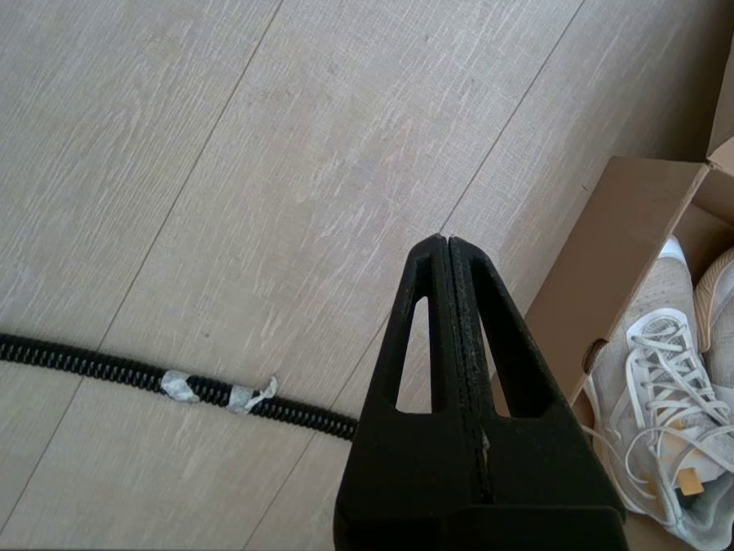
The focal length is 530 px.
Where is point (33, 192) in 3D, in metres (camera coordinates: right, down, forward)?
(-0.262, -0.065, 0.429)

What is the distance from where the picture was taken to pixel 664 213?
36.0 cm

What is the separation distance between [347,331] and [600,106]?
0.30 metres

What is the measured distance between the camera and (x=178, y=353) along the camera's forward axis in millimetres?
469

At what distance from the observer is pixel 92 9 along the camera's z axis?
40.0cm

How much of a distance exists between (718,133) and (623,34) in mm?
139

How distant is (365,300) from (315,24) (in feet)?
0.75

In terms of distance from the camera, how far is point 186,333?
465 mm

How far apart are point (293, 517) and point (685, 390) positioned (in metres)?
0.37

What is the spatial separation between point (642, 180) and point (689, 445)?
0.688 feet

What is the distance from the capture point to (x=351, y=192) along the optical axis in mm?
447

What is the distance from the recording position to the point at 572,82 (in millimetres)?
439

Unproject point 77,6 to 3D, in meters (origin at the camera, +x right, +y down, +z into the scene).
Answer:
(-0.212, -0.197, 0.399)

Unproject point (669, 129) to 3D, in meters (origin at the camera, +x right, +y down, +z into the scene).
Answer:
(0.272, -0.131, 0.455)

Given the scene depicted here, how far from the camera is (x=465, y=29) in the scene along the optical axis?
422mm

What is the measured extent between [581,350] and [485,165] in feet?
0.57

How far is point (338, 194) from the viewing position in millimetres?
447

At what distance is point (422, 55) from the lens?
0.42 metres
